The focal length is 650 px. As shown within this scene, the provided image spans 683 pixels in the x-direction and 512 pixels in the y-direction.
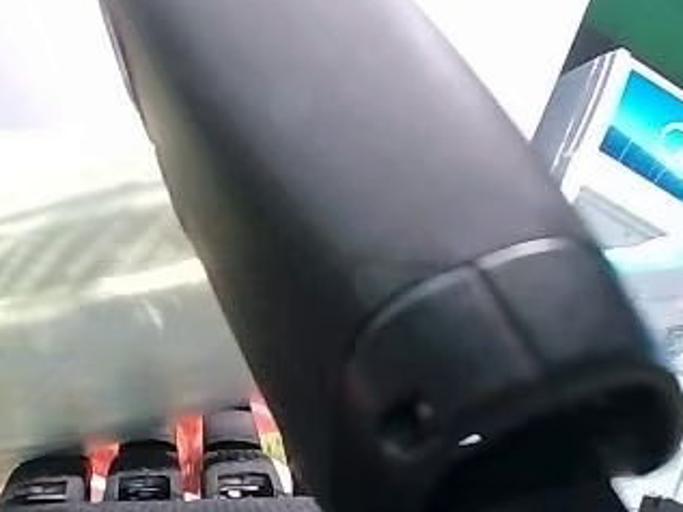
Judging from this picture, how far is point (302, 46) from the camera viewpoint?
0.244 feet

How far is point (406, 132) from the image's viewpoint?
6.8 cm

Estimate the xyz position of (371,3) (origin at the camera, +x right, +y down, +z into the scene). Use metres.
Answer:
(0.003, -0.028, 0.078)

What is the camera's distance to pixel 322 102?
0.231 ft

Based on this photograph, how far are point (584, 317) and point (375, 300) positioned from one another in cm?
1.7

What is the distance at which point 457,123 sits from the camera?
0.069 meters

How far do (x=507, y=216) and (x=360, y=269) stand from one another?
14 millimetres

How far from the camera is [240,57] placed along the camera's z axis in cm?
7.5

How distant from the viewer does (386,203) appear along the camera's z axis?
64 millimetres

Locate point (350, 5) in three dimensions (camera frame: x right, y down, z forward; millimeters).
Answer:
(0, -28, 77)

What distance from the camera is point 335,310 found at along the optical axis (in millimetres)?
62

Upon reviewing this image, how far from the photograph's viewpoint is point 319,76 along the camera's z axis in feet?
0.237

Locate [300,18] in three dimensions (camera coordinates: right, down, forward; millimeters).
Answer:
(-5, -27, 76)

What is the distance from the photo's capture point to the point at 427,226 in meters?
0.062
